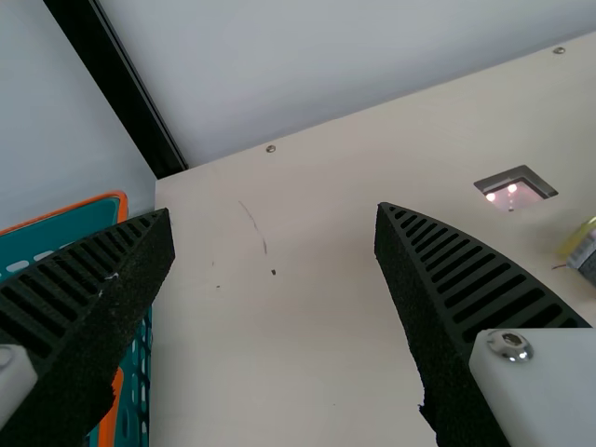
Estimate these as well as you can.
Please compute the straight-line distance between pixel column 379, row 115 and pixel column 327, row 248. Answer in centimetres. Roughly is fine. Around 24 centimetres, point to point.
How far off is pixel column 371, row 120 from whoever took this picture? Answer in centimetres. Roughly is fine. The depth is 51 centimetres.
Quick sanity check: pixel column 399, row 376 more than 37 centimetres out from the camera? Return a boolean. false
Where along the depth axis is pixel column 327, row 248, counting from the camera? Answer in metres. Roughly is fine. It's roughly 0.38 metres from the lens.
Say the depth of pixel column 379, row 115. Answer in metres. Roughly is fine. I'd estimate 0.51 metres.
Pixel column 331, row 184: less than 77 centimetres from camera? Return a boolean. true
